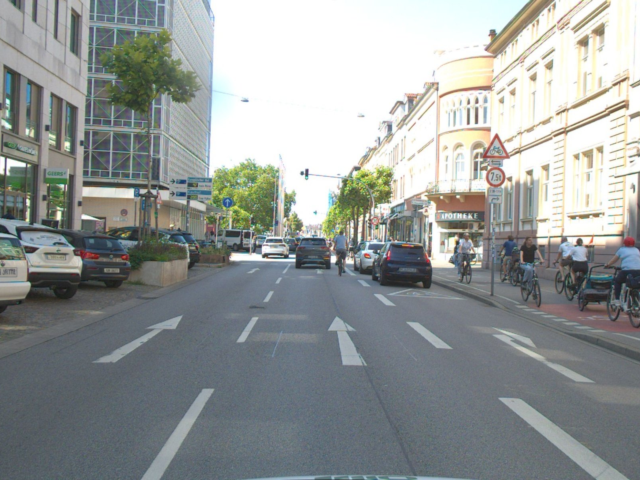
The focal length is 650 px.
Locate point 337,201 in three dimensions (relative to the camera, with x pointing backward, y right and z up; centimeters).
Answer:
(-7993, 217, 462)

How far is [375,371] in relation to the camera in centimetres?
751

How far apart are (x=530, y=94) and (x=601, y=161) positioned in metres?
8.61

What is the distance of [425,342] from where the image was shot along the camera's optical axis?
10008 millimetres

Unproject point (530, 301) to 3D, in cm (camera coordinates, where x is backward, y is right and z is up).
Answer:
(-1749, 573, -159)

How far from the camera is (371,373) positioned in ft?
24.6

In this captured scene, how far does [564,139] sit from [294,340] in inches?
785

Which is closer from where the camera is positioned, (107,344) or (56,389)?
(56,389)

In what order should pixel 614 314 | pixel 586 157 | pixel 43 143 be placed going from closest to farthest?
pixel 614 314 < pixel 586 157 < pixel 43 143

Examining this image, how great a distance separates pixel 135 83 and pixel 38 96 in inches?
562

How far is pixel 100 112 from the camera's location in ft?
193

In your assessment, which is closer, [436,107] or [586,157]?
[586,157]

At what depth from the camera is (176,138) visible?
60.7 m

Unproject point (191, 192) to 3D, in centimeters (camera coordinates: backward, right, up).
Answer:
(-3208, -636, 226)

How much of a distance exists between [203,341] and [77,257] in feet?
20.0

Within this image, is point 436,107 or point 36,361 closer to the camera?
point 36,361

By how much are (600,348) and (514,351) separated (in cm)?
185

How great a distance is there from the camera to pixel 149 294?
17.5 meters

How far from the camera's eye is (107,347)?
29.5ft

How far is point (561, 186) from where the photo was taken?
26298 mm

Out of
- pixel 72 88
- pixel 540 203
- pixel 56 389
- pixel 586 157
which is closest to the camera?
pixel 56 389

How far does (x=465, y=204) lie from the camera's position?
49.2m

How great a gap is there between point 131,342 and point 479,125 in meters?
43.2
